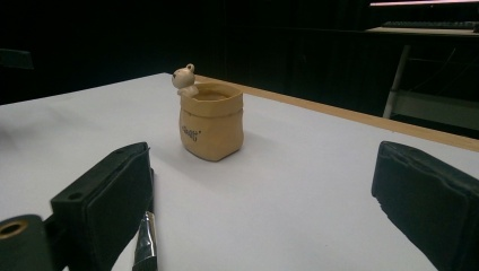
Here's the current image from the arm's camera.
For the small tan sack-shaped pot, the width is 75mm.
